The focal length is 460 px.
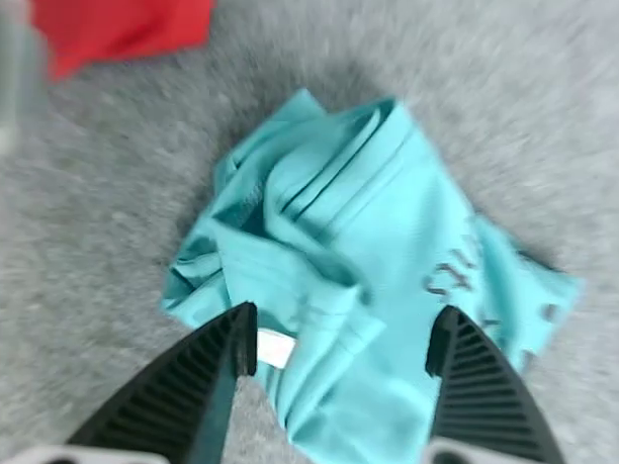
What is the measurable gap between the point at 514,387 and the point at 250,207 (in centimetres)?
14.6

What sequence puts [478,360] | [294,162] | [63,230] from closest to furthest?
[478,360] < [294,162] < [63,230]

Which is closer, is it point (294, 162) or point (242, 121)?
point (294, 162)

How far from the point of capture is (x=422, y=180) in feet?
0.696

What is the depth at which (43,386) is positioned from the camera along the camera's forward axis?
23.6 centimetres

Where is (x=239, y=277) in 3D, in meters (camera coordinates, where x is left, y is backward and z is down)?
(0.032, -0.208, 0.021)

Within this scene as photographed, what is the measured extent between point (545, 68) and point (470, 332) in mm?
205

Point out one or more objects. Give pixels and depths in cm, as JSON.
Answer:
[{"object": "teal shirt", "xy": [358, 245], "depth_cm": 20.9}, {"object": "red shirt", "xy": [124, 22], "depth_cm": 23.2}]

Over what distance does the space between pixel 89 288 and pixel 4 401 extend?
0.071 m

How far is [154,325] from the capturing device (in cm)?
24.3

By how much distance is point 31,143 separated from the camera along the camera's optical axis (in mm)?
237

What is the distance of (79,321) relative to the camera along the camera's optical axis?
242 mm

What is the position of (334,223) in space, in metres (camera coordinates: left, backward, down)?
(-0.011, -0.205, -0.004)

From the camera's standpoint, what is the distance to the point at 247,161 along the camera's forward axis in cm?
21.4

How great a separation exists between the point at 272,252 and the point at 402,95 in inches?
4.64

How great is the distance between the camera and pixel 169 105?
245 mm

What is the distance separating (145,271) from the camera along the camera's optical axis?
0.247 m
